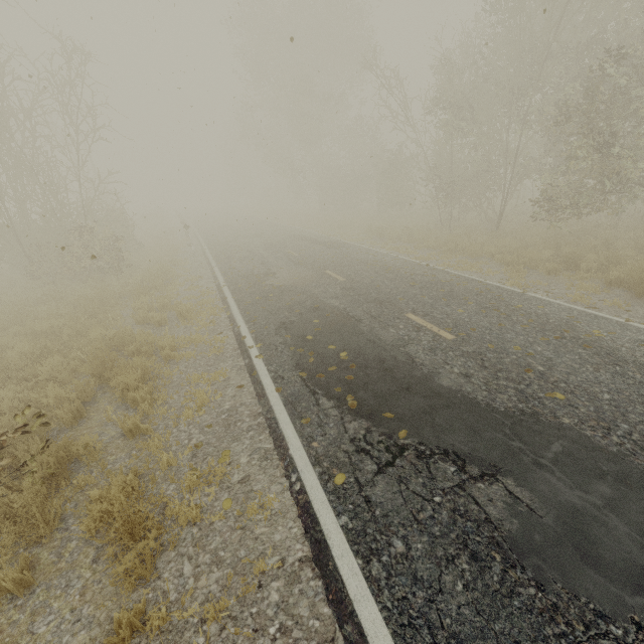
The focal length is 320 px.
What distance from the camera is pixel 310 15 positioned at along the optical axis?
89.0ft

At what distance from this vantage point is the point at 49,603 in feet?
9.72

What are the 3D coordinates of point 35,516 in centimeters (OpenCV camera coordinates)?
(-313, 213, 353)

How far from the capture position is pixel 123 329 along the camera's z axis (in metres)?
7.97

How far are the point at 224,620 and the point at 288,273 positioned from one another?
1038cm

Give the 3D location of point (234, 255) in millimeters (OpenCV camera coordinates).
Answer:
(-4494, -3455, 16625)

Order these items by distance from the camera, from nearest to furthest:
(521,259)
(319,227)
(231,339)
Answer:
1. (231,339)
2. (521,259)
3. (319,227)

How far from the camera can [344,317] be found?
7801mm

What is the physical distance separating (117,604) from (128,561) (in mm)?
380

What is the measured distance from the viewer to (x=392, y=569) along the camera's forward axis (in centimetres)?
282

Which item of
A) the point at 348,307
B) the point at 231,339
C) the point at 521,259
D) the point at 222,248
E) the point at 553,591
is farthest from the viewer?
the point at 222,248

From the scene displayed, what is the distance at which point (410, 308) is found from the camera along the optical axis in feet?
26.1

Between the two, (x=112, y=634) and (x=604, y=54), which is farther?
(x=604, y=54)

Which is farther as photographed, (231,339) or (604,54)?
(604,54)

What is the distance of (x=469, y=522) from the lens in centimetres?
308

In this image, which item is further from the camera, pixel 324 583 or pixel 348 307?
pixel 348 307

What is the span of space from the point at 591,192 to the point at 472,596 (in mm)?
13428

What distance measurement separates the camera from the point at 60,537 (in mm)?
3537

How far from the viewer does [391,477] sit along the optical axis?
363 centimetres

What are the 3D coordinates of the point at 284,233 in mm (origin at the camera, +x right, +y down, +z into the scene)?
(-2576, -6011, 21984)

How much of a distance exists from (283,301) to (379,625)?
25.1 feet
